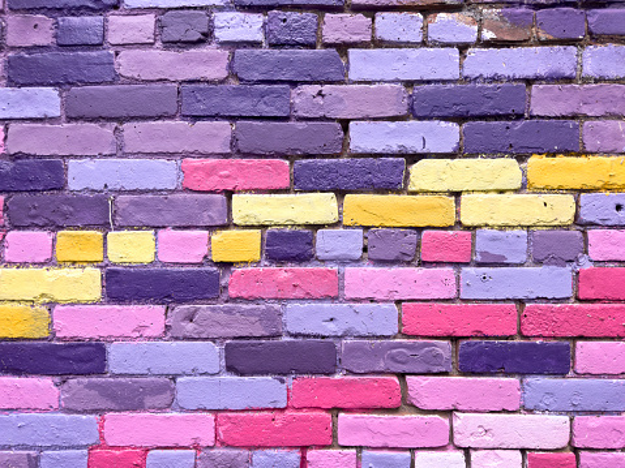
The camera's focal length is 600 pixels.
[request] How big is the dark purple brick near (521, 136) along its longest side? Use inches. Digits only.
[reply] 8.4
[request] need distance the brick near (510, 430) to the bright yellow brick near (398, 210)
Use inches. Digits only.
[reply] 18.4
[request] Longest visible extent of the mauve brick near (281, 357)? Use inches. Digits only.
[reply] 8.2
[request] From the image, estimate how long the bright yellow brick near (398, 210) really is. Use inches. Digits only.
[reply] 8.3
